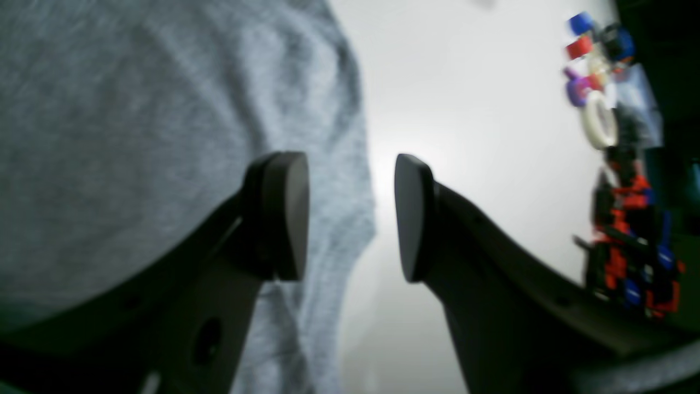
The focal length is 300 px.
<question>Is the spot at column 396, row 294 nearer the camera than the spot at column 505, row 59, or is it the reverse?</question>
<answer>the spot at column 396, row 294</answer>
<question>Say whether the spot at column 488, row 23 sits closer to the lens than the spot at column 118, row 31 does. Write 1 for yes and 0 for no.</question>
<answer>0</answer>
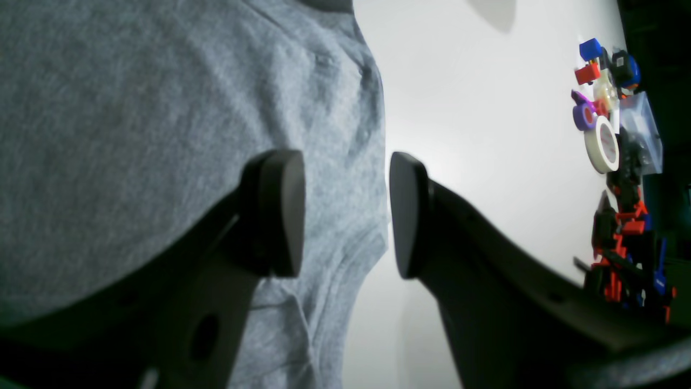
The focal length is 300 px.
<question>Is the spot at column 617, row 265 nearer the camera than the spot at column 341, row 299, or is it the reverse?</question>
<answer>the spot at column 341, row 299</answer>
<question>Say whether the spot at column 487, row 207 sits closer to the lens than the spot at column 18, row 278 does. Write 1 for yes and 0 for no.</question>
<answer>0</answer>
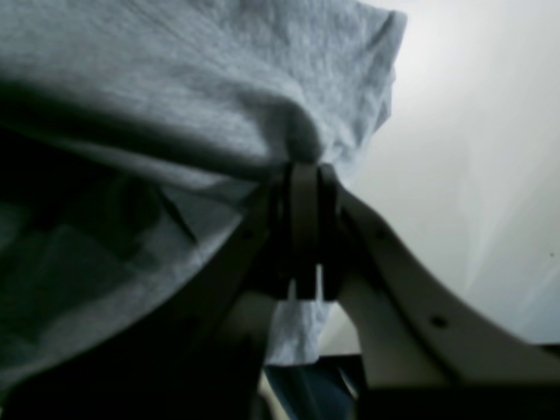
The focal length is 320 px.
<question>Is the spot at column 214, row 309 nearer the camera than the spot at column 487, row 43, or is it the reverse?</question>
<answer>the spot at column 214, row 309</answer>
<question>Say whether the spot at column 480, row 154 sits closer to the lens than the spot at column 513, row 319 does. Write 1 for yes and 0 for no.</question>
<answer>1</answer>
